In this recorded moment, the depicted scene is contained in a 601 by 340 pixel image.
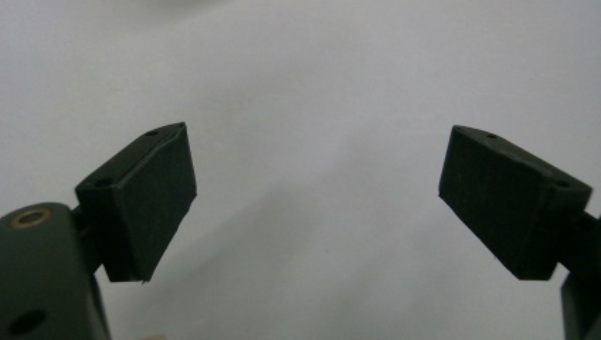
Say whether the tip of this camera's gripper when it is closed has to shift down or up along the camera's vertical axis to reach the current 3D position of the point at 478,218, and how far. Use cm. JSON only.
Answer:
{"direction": "down", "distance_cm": 1.8}

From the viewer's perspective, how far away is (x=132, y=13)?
0.593 ft

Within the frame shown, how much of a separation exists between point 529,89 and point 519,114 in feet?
0.072

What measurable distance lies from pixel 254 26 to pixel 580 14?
0.749 feet

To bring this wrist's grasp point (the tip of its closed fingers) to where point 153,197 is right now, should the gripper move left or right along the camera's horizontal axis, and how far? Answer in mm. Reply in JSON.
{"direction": "left", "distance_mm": 41}

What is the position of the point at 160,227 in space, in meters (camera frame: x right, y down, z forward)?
(-0.035, 0.014, 0.078)

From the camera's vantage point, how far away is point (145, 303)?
0.386ft

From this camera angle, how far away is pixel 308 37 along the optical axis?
0.608ft

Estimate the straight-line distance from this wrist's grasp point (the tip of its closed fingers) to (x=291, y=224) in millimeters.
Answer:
41

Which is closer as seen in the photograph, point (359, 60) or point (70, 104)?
point (70, 104)

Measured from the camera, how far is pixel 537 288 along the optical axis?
134 mm

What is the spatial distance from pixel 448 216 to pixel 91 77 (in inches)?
7.62

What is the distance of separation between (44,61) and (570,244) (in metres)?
0.228

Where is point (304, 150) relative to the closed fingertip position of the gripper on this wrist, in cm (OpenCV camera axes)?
(-0.3, -0.5, 4.5)

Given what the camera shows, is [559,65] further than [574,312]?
Yes

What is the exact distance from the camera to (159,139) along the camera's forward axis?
82 mm

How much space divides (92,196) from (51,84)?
0.440 ft

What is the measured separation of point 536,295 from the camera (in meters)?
0.133

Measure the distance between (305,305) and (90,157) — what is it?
11.7cm

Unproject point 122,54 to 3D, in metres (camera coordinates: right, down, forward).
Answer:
(-0.098, -0.064, 0.168)

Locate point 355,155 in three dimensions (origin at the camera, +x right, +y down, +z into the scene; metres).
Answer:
(0.027, -0.008, 0.154)

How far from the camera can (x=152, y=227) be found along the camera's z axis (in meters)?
0.074

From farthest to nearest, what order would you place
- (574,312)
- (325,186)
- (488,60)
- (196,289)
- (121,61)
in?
(488,60)
(121,61)
(325,186)
(196,289)
(574,312)

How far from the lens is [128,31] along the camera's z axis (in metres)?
0.175

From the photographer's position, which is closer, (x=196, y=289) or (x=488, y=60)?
(x=196, y=289)

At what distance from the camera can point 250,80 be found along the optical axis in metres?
0.168

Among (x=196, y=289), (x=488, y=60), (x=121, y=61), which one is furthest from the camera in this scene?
(x=488, y=60)
